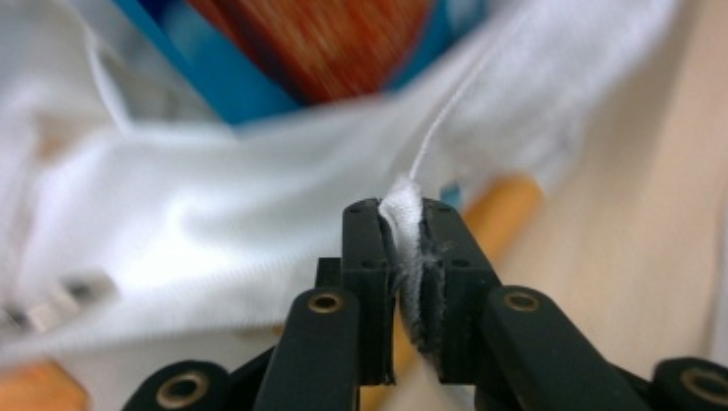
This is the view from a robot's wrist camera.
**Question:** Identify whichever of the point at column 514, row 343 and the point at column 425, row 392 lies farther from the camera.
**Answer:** The point at column 425, row 392

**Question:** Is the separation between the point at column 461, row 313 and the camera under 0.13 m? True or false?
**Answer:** True

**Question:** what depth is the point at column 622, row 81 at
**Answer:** 0.167 m

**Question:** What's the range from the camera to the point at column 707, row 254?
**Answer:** 0.137 m

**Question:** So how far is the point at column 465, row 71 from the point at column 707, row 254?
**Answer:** 0.098 m

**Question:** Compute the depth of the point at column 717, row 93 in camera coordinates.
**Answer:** 0.160 m

